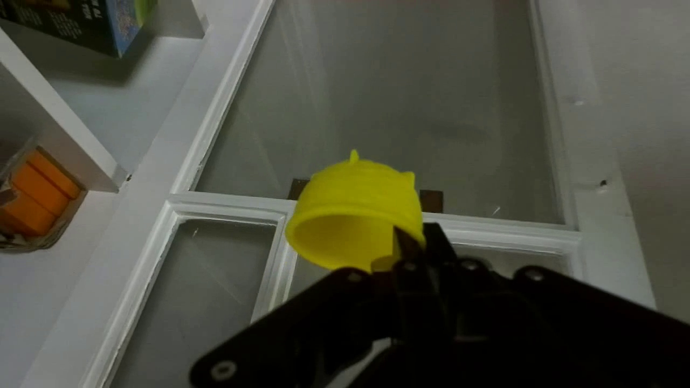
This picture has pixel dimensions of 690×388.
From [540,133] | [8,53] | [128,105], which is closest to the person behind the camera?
[8,53]

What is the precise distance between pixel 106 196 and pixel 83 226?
0.039 metres

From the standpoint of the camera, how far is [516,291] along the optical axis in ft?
0.393

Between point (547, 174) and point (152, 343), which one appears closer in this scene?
point (152, 343)

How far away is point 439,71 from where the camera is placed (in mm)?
559

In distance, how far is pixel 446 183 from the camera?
45.5 centimetres

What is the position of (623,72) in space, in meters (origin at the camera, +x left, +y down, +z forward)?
(-0.405, -0.182, 0.581)

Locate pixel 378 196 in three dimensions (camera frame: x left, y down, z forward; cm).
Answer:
(-1.1, 0.0, 14.3)

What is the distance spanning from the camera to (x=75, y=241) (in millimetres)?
421

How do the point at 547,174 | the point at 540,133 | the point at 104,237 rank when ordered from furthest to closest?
the point at 540,133
the point at 547,174
the point at 104,237

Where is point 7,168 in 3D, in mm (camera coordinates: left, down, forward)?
(301, -25, 350)

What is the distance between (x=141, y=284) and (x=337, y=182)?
1.012 feet

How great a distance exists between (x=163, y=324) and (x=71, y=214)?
0.177 meters

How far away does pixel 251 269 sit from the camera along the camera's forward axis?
400 mm

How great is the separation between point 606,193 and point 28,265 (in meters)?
0.581

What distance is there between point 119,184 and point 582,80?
0.543 meters

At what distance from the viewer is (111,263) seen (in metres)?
0.373

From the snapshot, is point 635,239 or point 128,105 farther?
point 128,105

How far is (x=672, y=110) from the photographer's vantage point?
0.536 meters

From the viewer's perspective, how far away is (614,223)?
1.182 ft

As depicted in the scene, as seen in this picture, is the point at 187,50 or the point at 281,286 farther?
the point at 187,50

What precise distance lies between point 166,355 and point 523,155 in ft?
1.422

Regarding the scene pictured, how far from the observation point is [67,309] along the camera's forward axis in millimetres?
352
